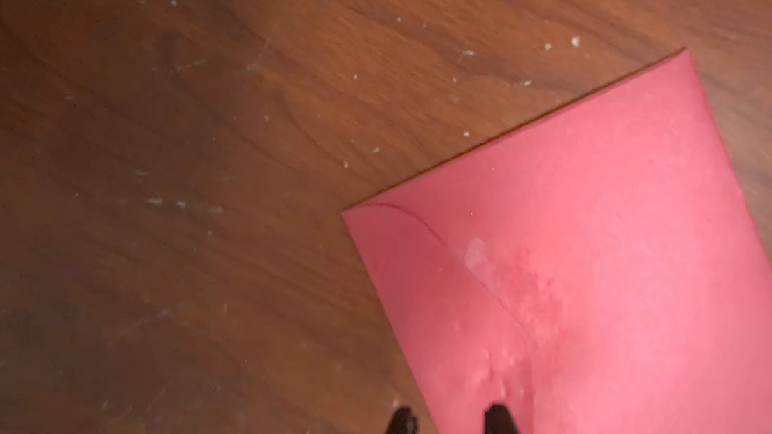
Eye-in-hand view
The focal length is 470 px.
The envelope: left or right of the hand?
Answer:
Right.
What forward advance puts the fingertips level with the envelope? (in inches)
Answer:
1.8 inches.
